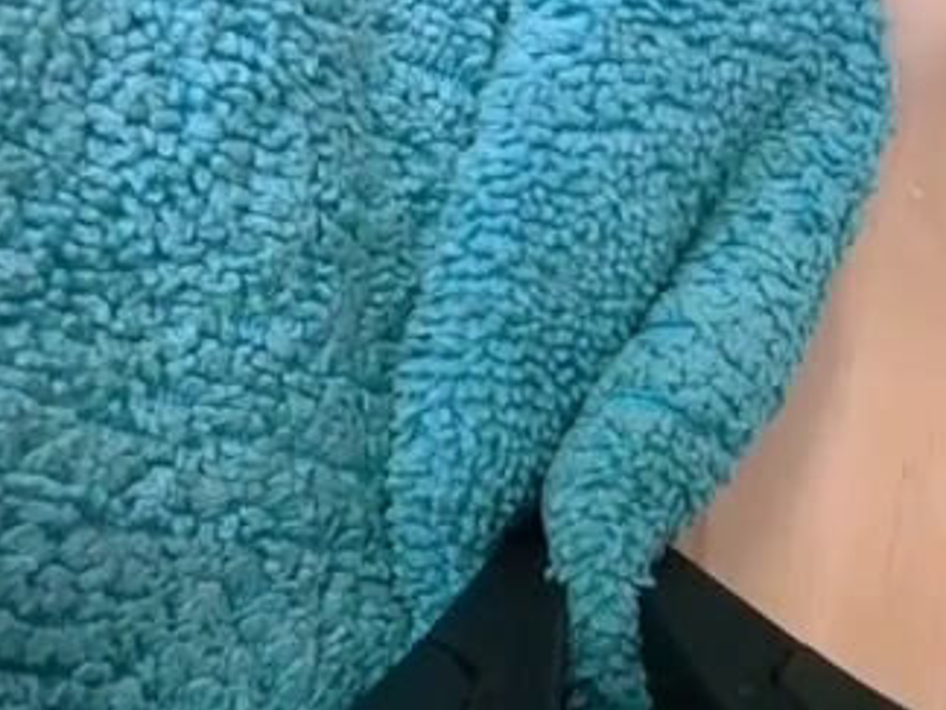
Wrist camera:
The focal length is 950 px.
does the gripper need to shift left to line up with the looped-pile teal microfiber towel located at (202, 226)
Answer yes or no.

yes

